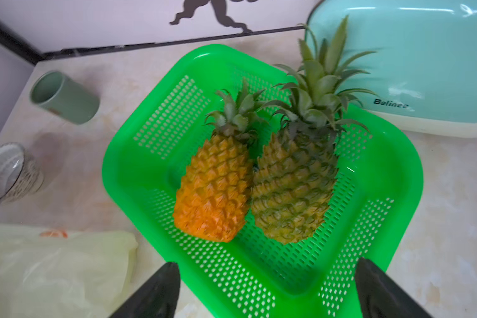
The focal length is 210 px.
Up or down from the gripper's aim in the wrist cam: how far to the green perforated basket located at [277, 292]?
[a] down: 8 inches
[b] up: 8 inches
Answer: a
Is the pineapple located at [294, 178] right of the gripper or left of it?
[a] right
[b] left
Answer: a
What's the approach-axis offset to the green perforated basket from the fingertips?
[a] 4 inches
[b] 13 inches
[c] 3 inches
[d] 8 inches
Answer: a
Would the gripper still be short of the pineapple located at [294, 178] after advancing 2.2 inches in the direction it points?
[a] Yes
[b] No
Answer: a
